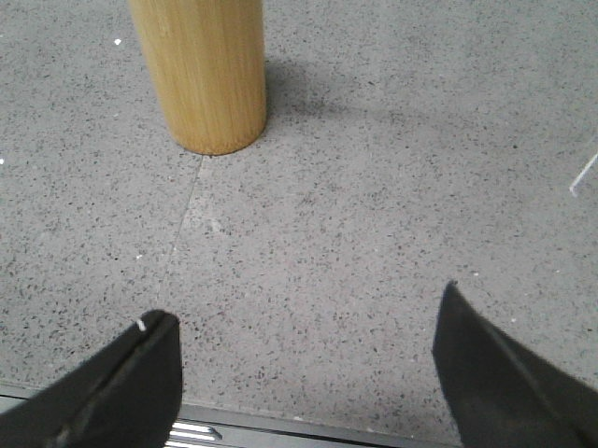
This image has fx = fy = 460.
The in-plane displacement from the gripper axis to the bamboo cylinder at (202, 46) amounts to 5.9 centimetres left and 6.8 centimetres up.
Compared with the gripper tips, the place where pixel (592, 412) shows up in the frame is lower.
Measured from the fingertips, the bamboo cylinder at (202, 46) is 20.9 centimetres away.
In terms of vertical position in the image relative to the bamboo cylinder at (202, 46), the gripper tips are further down.
